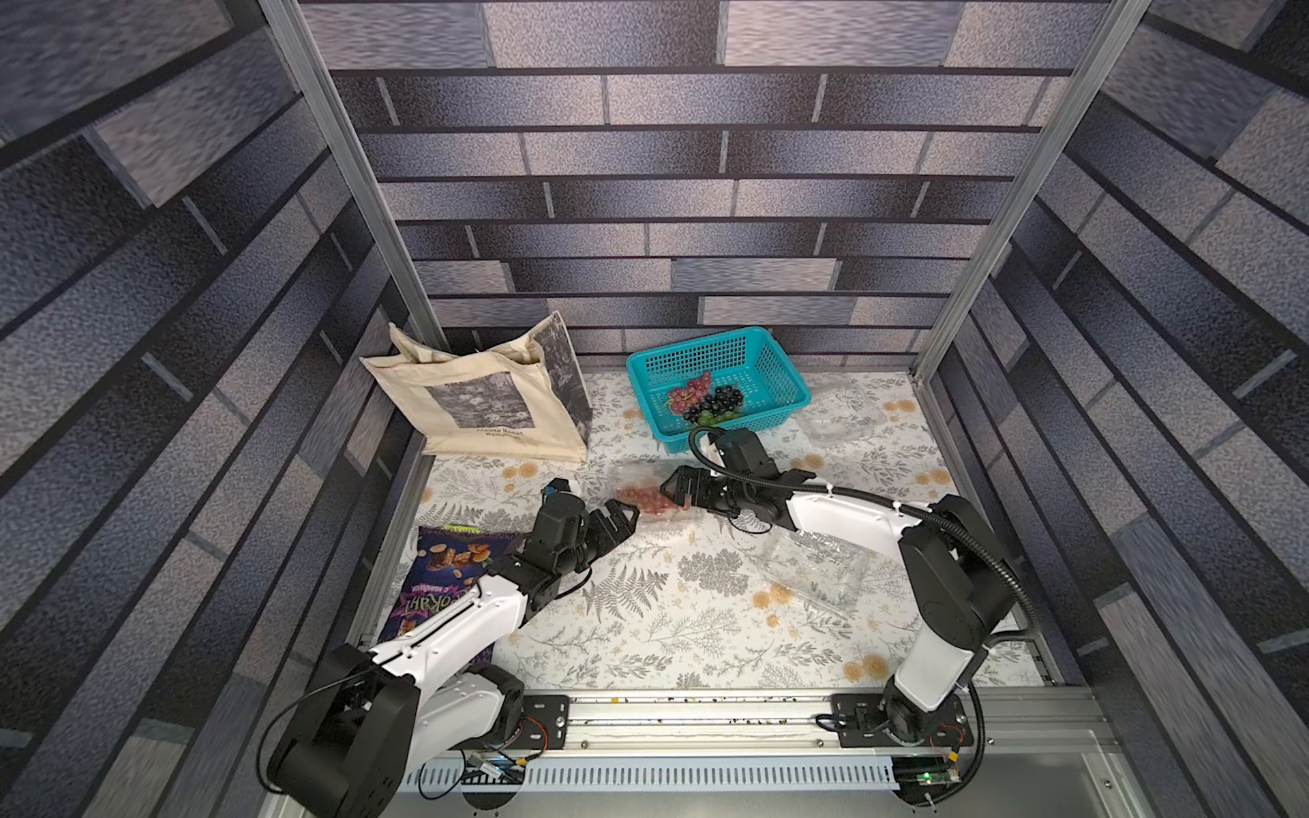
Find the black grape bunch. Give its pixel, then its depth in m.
(723, 398), 1.133 m
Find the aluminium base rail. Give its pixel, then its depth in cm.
(746, 753), 74.8 cm
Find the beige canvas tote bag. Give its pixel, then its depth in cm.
(528, 397), 94.9 cm
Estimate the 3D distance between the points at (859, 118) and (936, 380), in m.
0.68
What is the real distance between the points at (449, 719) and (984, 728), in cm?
74.8
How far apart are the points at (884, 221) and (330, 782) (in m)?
1.15
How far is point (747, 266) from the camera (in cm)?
106.5
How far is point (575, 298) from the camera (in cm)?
112.3
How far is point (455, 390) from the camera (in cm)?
91.7
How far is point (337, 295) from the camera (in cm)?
84.4
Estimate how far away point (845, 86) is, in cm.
81.0
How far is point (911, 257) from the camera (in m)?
1.04
